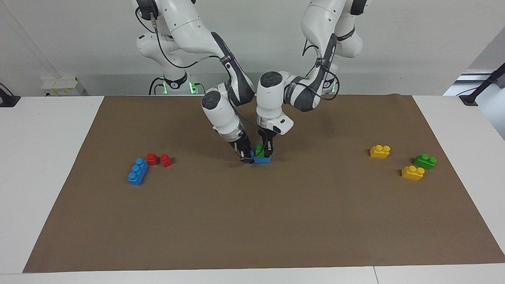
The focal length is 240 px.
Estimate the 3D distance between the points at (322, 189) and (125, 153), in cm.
82.9
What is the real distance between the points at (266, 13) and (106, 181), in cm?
131.8
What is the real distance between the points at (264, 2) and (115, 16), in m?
0.93
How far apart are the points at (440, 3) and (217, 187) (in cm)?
180.3
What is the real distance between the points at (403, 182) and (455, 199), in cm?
19.6
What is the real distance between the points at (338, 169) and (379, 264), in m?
0.36
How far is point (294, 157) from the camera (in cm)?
103.2
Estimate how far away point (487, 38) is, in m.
1.77
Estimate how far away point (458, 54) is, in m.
1.86
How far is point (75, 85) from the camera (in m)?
1.87
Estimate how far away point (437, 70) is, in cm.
197.9
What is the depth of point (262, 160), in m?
1.01
